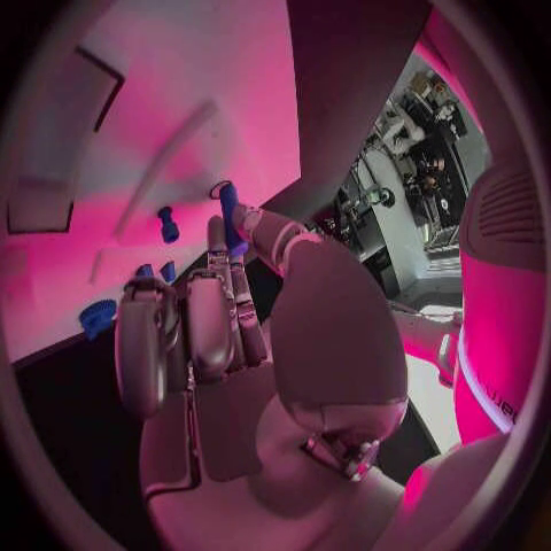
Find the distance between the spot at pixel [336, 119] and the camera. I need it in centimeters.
About 12.9 centimeters.

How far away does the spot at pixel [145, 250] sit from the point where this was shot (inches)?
Depth: 4.8 inches.

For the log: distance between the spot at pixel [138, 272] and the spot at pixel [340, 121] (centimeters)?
It's about 26.7 centimeters.

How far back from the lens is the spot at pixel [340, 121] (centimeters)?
Its depth is about 13.2 centimeters.

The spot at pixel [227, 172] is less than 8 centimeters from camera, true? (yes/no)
no

